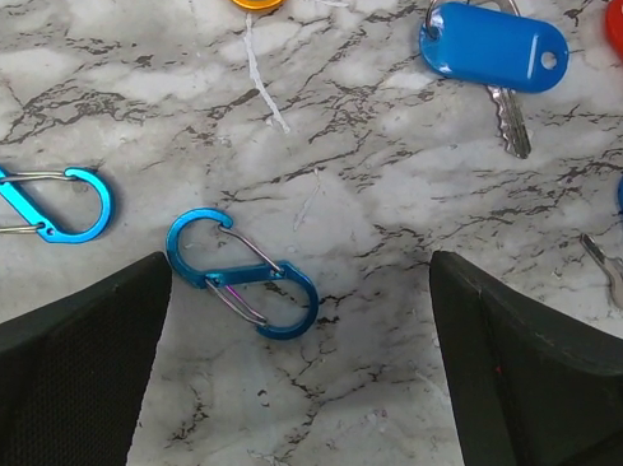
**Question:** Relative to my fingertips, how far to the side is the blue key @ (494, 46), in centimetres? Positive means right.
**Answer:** 5.9

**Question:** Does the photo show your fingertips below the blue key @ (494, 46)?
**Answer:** yes

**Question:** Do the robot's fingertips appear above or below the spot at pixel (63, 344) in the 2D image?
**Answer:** above

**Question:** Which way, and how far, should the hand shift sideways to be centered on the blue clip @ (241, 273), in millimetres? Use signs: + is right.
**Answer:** -18

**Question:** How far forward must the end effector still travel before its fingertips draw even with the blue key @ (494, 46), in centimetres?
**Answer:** 5.0

